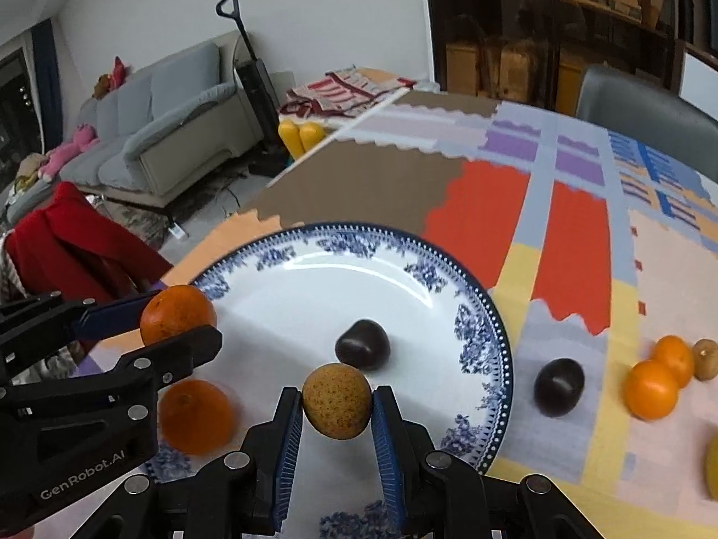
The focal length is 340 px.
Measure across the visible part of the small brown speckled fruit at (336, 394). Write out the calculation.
True size ≈ 2.8 cm
Edge pixels: (336, 363), (336, 439)
Size in the image = 439 - 363 = 76 px
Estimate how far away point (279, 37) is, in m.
1.398
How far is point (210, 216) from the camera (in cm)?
172.4
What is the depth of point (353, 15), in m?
1.149
